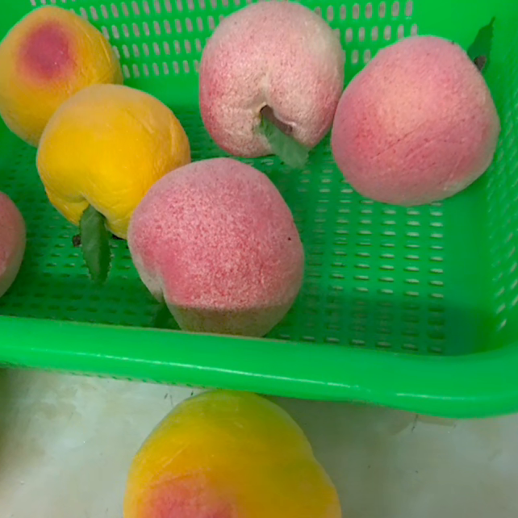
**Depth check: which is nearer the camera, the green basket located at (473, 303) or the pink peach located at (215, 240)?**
the pink peach

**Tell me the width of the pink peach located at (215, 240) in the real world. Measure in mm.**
66 mm

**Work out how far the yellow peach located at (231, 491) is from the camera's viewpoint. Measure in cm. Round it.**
17 cm

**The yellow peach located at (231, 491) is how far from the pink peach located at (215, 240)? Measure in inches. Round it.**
4 in

